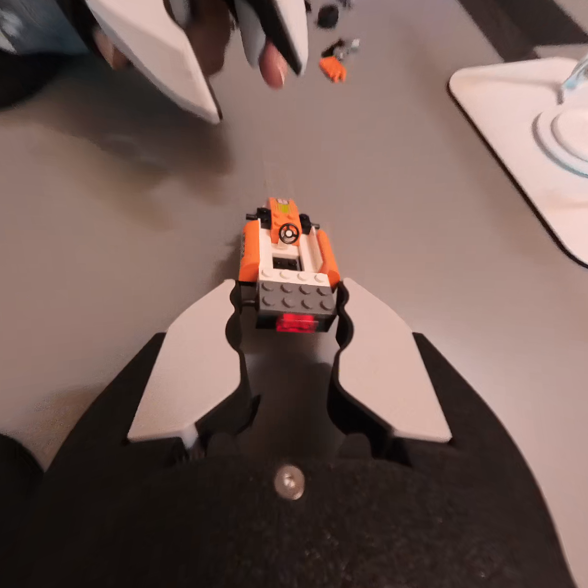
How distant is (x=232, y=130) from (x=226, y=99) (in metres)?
0.038

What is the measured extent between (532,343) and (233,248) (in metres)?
0.202

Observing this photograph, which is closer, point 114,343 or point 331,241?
point 114,343

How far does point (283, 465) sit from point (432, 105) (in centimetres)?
31.5

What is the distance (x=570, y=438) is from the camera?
0.490 feet

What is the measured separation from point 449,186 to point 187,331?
22.5cm

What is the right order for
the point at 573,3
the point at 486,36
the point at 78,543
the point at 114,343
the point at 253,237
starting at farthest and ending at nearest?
the point at 573,3
the point at 486,36
the point at 114,343
the point at 253,237
the point at 78,543

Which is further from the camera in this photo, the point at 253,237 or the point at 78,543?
the point at 253,237

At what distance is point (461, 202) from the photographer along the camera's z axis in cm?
20.7

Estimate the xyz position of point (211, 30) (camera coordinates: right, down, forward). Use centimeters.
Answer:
(-4.6, -14.6, 14.6)

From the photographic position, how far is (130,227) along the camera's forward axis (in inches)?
6.88

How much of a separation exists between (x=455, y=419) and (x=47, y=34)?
13.85 inches

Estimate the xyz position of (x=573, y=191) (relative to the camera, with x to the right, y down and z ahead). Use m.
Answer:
(0.225, -0.083, 0.216)

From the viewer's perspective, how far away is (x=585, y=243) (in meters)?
0.198

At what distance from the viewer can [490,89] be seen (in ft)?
0.844

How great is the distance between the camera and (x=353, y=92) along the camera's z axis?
24.5cm

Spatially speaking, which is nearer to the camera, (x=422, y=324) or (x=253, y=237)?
(x=253, y=237)

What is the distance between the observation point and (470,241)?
7.63 inches

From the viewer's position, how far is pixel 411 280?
0.178 m

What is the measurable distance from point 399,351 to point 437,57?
0.345 metres

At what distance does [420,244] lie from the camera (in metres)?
0.189

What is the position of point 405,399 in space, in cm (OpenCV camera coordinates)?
(2.9, 2.8, 6.9)

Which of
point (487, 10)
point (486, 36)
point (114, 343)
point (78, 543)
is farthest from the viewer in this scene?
point (487, 10)
